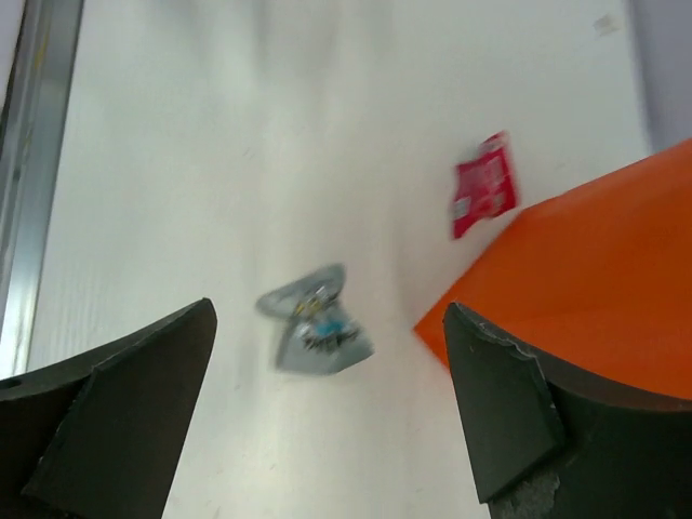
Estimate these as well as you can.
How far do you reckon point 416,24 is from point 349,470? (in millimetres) 488 millimetres
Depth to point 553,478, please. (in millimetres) 74 millimetres
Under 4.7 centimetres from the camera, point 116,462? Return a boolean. False
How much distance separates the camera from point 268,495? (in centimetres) 34.8 centimetres
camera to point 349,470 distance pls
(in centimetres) 37.4 centimetres
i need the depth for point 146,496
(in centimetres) 10.2 centimetres
